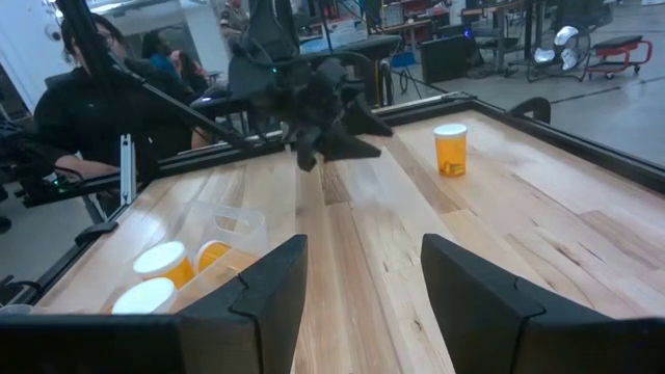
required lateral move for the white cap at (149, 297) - Left
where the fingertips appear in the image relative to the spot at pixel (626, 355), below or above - Above
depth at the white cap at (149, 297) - 10.0 inches
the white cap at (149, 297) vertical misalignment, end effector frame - Down 4.3 inches
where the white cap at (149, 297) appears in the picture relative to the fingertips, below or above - Below
